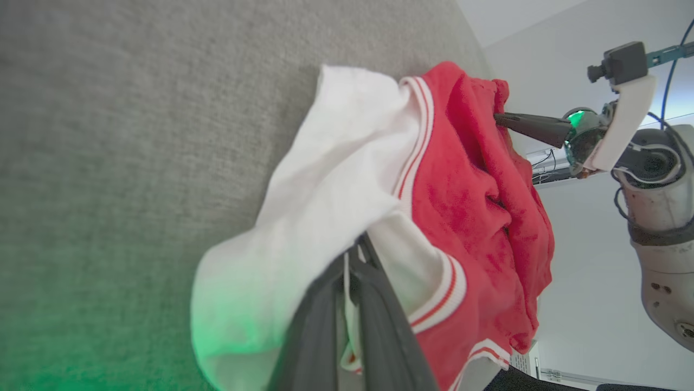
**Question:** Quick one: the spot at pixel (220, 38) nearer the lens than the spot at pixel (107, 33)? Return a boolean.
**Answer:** False

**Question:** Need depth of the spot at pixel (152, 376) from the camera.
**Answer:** About 6.8 centimetres

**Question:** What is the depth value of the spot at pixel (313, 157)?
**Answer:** About 10.8 centimetres

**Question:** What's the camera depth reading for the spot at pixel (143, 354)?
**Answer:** About 6.7 centimetres

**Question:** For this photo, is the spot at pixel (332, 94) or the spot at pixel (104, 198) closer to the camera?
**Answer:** The spot at pixel (104, 198)

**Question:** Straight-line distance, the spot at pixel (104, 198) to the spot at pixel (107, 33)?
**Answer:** About 4.4 centimetres

